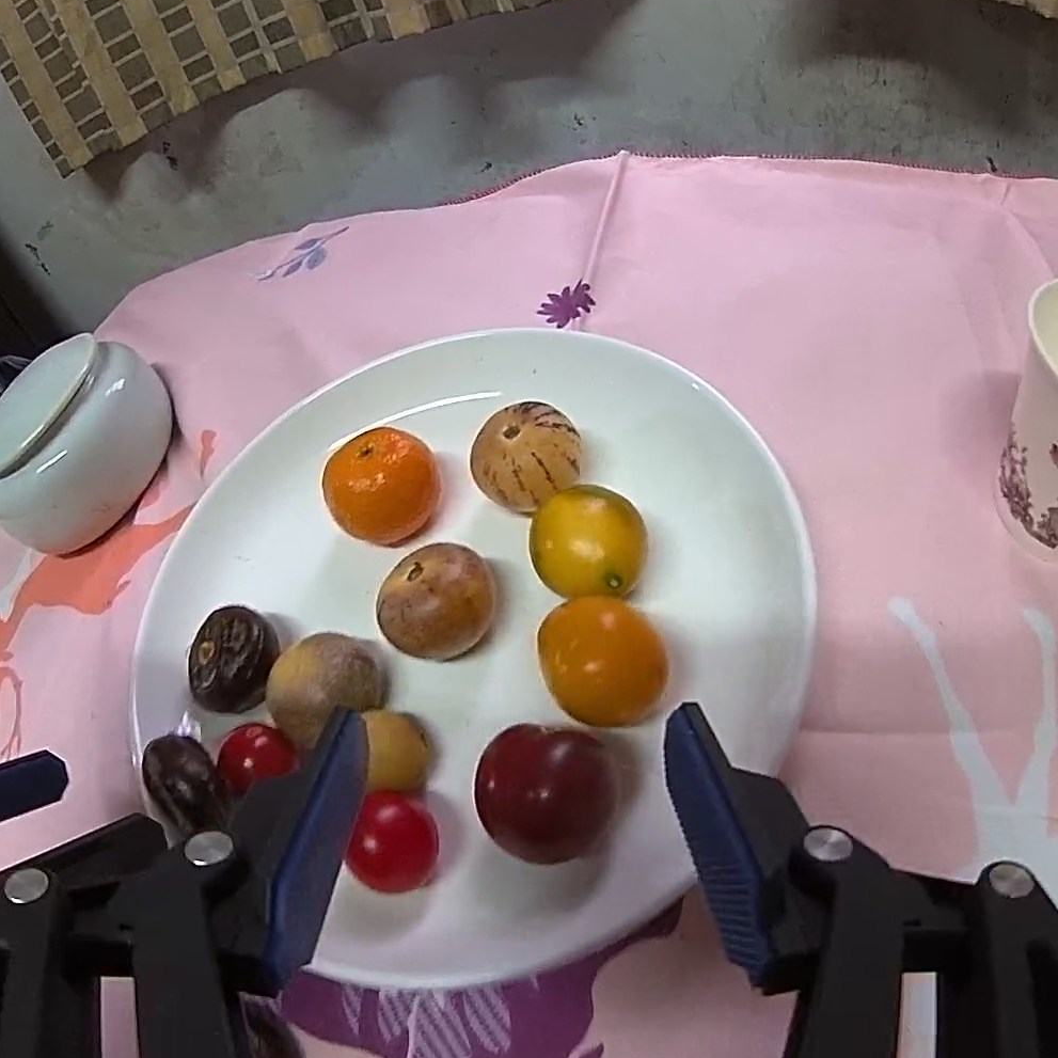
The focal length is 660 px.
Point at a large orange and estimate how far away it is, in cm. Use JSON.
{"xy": [377, 479], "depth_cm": 24.1}
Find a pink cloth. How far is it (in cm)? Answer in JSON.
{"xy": [881, 277], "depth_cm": 26.6}
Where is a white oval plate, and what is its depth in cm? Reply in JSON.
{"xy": [727, 585], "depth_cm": 21.2}
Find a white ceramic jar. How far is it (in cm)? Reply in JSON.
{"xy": [80, 431], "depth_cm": 29.4}
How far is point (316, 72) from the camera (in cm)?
68.6
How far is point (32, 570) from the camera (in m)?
0.345
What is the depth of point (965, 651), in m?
0.180
